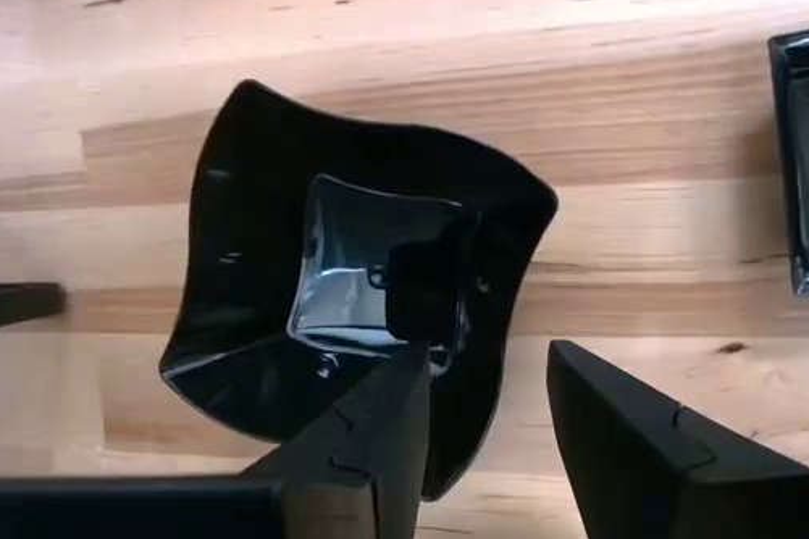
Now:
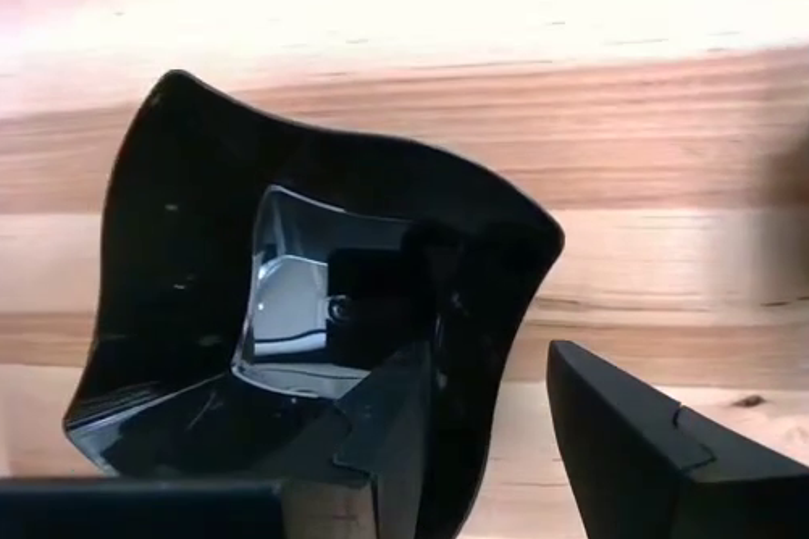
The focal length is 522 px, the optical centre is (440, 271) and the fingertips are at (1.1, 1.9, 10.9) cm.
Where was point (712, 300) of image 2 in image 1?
[696, 260]
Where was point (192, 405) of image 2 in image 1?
[259, 358]
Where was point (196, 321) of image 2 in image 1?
[264, 288]
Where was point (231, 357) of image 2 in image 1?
[286, 320]
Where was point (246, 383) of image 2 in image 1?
[298, 341]
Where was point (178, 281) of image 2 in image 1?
[226, 257]
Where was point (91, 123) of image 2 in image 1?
[171, 128]
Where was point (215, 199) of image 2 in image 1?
[273, 187]
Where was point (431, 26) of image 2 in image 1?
[450, 36]
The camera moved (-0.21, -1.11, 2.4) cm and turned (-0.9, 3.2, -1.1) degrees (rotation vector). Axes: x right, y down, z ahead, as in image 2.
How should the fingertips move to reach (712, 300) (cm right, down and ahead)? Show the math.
Same point in image 1: (696, 260)
Lens distortion: small
With the camera's turn undone = (696, 260) rotated by (0.9, -3.2, 1.1) degrees = (661, 257)
Disparity in x = 661 - 712 = -51 px
Pixels from centre = 661 - 440 = 221 px
Depth = (focal length * move right - pixels from centre * move ahead) / disparity = (522 * (-0.21) - 221 * 2.4) / (-51) = (-109.62 - 530.4) / (-51) = -640.02 / (-51) = 12.5 cm
Right of the camera = (x - centre x) * depth / focal length = (712 - 440) * 12.5 / 522 = 6.5 cm
Down from the camera = (y - centre y) * depth / focal length = (300 - 271) * 12.5 / 522 = 0.7 cm
Offset = (right, down, depth) - fingertips = (6.5, 0.7, 12.5) - (1.1, 1.9, 10.9) = (5.4, -1.2, 1.6) cm
Between the fingers? no
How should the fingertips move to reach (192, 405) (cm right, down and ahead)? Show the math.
Same point in image 1: (259, 358)
Lens distortion: small
With the camera's turn undone = (259, 358) rotated by (0.9, -3.2, 1.1) degrees = (225, 348)
Disparity in y = 348 - 405 = -57 px
Pixels from centre = 348 - 271 = 77 px
Depth = (focal length * move down - pixels from centre * move ahead) / disparity = (522 * (-1.11) - 77 * 2.4) / (-57) = (-579.42 - 184.8) / (-57) = -764.22 / (-57) = 13.4 cm
Right of the camera = (x - centre x) * depth / focal length = (192 - 440) * 13.4 / 522 = -6.4 cm
Down from the camera = (y - centre y) * depth / focal length = (405 - 271) * 13.4 / 522 = 3.4 cm
Offset = (right, down, depth) - fingertips = (-6.4, 3.4, 13.4) - (1.1, 1.9, 10.9) = (-7.5, 1.5, 2.5) cm
Between the fingers? no
